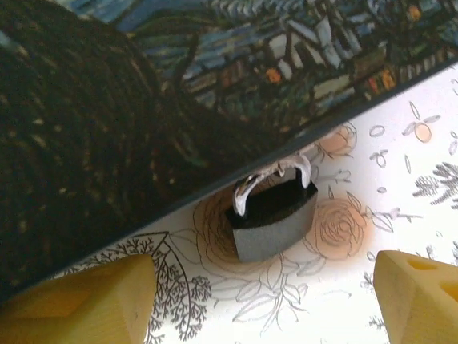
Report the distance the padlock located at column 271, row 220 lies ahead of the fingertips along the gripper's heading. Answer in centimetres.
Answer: 1.0 centimetres.
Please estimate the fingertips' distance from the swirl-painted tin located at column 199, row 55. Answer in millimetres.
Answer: 66 millimetres.
